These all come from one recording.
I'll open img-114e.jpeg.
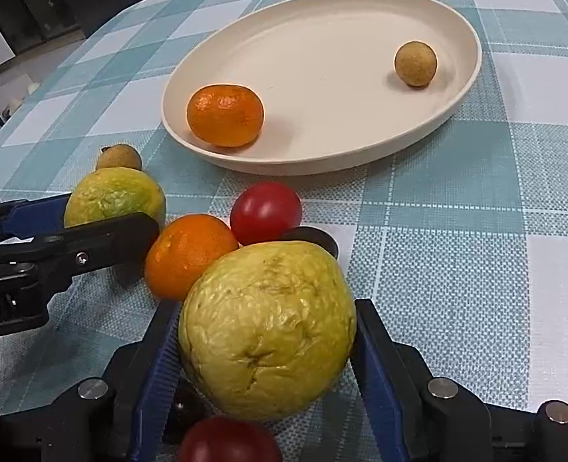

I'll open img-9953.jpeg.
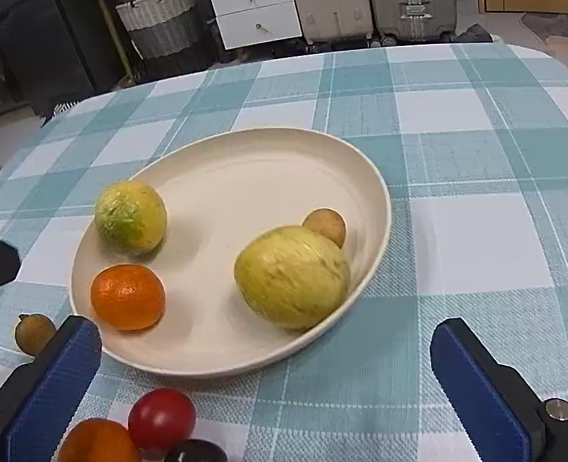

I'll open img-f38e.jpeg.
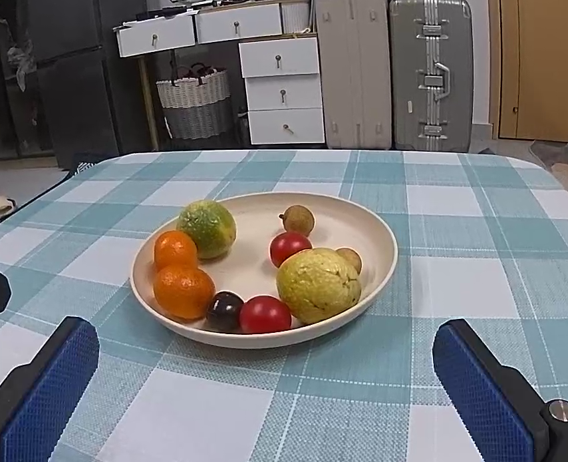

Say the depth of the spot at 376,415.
It's about 0.226 metres away.
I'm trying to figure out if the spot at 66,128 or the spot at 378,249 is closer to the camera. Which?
the spot at 378,249
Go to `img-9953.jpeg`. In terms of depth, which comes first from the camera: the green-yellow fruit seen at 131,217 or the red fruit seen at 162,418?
The red fruit sits closer.
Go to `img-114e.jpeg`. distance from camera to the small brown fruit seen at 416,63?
Somewhere near 0.238 metres.
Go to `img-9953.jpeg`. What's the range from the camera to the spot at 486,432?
Roughly 0.077 metres.
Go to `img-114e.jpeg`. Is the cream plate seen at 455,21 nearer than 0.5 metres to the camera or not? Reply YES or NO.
YES.
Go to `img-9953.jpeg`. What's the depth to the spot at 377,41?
It's roughly 1.839 metres from the lens.
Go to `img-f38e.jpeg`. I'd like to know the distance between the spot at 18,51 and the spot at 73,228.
That's roughly 3.051 metres.
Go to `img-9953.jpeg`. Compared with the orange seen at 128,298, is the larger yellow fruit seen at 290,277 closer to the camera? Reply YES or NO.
YES.
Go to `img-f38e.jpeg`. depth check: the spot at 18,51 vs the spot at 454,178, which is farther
The spot at 18,51 is the more distant one.
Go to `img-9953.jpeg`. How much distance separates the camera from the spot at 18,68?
Roughly 2.219 metres from the viewpoint.
